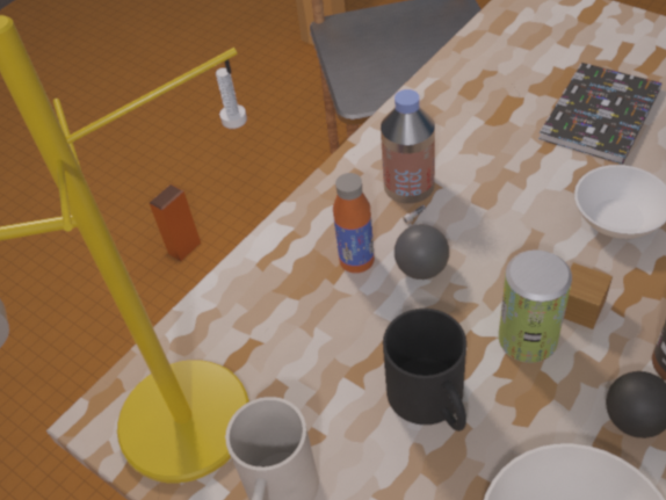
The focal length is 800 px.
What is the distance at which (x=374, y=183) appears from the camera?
1076mm

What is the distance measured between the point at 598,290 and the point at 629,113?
35.2 centimetres

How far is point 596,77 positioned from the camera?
3.806 feet

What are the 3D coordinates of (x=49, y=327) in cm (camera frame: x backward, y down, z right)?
(-207.5, 20.1, -73.4)

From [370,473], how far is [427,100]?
1.943 feet

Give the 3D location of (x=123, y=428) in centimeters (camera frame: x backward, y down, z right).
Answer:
(-85.2, 19.0, -22.3)

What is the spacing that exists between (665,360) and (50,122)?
642 millimetres

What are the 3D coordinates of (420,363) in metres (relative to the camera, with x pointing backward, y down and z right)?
(-0.882, 0.126, 0.097)

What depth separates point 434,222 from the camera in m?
1.02

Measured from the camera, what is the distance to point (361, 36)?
78.82 inches

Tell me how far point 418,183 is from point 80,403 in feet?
1.59

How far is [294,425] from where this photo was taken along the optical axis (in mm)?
769

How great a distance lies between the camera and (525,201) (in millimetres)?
1031

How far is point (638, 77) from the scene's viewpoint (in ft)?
3.78

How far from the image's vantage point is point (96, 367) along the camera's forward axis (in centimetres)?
198.2

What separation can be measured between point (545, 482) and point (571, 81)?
0.63m

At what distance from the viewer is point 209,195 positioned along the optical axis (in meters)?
2.34
